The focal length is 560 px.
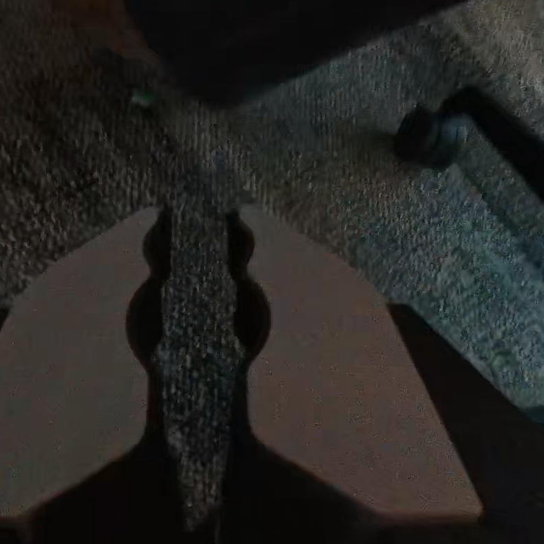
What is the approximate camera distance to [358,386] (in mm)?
83

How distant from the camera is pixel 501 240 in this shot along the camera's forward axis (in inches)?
26.02

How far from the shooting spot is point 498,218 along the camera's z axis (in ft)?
2.202

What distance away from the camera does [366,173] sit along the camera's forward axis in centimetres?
61.3

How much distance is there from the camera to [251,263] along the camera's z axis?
106 mm

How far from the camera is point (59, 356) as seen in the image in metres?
0.082

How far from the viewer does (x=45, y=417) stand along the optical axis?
7.3cm

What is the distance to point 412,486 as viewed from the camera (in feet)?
0.231

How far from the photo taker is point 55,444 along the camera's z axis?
0.228 feet
